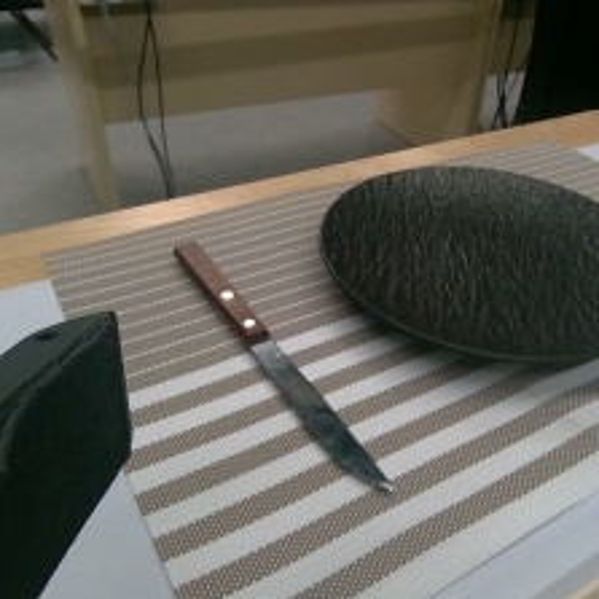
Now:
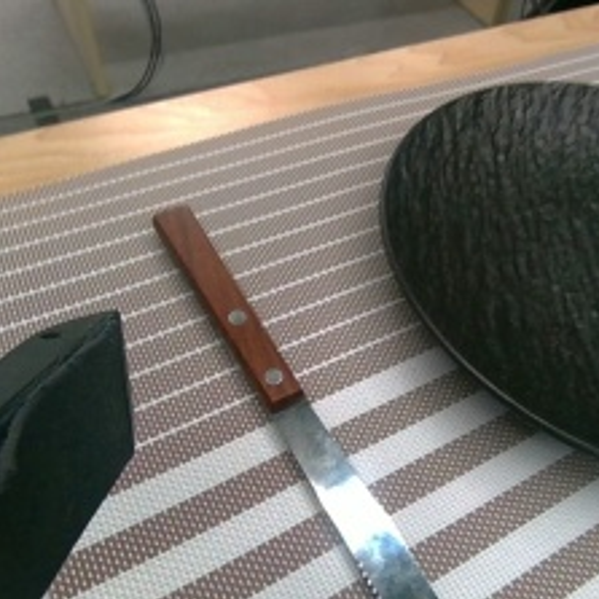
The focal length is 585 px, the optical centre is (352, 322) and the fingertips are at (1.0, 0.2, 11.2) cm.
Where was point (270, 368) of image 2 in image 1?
[247, 318]
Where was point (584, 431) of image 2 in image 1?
[460, 342]
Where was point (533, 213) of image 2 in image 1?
[425, 239]
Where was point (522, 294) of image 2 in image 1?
[414, 280]
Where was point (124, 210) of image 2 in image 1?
[155, 250]
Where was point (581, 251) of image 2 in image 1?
[458, 258]
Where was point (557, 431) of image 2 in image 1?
[443, 343]
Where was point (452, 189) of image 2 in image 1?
[370, 227]
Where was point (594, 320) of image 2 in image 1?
[462, 293]
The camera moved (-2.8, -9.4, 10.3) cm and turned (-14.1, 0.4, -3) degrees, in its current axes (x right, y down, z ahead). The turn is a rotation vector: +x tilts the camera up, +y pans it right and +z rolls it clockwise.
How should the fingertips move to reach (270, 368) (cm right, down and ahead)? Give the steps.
In image 1: (247, 318)
Lens distortion: small
With the camera's turn undone = (247, 318) rotated by (14.1, -0.4, 3) degrees = (243, 165)
Parallax in y = 165 - 368 = -203 px
Pixels from centre = 165 - 322 = -157 px
Depth = (focal length × move down - pixels from centre × move ahead) / parallax = (585 × (-9.4) - (-157) × 10.3) / (-203) = (-5499 - (-1617.1)) / (-203) = -3881.9 / (-203) = 19.1 cm
Right of the camera = (x - centre x) × depth / focal length = (270 - 352) × 19.1 / 585 = -2.7 cm
Down from the camera = (y - centre y) × depth / focal length = (368 - 322) × 19.1 / 585 = 1.5 cm
From the fingertips = (right, down, depth) - fingertips = (-2.7, 1.5, 19.1) - (1.0, 0.2, 11.2) = (-3.7, 1.3, 7.9) cm
Between the fingers? no
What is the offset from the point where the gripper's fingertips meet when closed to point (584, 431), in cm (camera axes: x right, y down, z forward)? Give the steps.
In image 1: (460, 342)
Lens distortion: small
With the camera's turn undone = (460, 342) rotated by (14.1, -0.4, 3) degrees = (461, 202)
Parallax in y = 202 - 431 = -229 px
Pixels from centre = 202 - 322 = -120 px
Depth = (focal length × move down - pixels from centre × move ahead) / parallax = (585 × (-9.4) - (-120) × 10.3) / (-229) = (-5499 - (-1236)) / (-229) = -4263 / (-229) = 18.6 cm
Right of the camera = (x - centre x) × depth / focal length = (584 - 352) × 18.6 / 585 = 7.4 cm
Down from the camera = (y - centre y) × depth / focal length = (431 - 322) × 18.6 / 585 = 3.5 cm
From the fingertips = (right, down, depth) - fingertips = (7.4, 3.5, 18.6) - (1.0, 0.2, 11.2) = (6.4, 3.3, 7.4) cm
Between the fingers? no
